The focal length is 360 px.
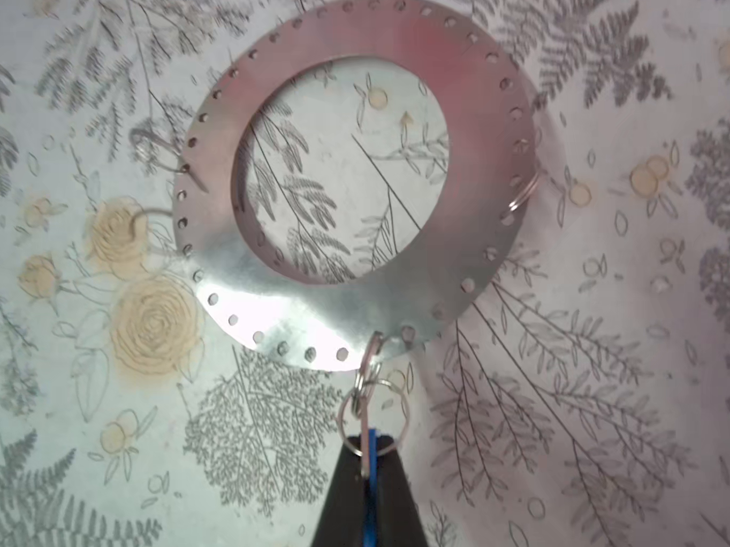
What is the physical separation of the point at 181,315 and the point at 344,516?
0.109 m

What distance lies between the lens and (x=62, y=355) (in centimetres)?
15.3

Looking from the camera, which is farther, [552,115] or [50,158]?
[50,158]

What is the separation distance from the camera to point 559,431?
0.131 metres

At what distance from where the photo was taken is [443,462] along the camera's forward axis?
134 millimetres

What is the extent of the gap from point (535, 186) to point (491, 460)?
0.097 m

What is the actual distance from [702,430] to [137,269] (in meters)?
0.220

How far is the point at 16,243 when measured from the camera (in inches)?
6.30

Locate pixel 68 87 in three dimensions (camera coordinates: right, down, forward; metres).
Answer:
(-0.137, -0.081, 0.164)

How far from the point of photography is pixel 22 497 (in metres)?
0.150

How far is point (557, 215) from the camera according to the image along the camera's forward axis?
13.7 cm

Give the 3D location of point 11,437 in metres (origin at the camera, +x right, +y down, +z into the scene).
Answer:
(-0.144, 0.062, 0.152)

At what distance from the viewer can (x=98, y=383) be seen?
15.0 cm

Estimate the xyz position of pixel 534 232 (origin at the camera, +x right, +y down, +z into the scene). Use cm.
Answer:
(6.5, -1.5, 13.7)

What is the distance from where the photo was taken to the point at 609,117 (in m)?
0.138

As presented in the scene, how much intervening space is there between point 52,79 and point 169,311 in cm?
12.0

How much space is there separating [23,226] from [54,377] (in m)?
0.064

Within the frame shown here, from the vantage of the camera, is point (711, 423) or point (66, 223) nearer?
point (711, 423)

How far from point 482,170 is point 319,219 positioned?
0.066m

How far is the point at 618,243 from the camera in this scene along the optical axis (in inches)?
5.26

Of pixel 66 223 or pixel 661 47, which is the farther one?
pixel 66 223
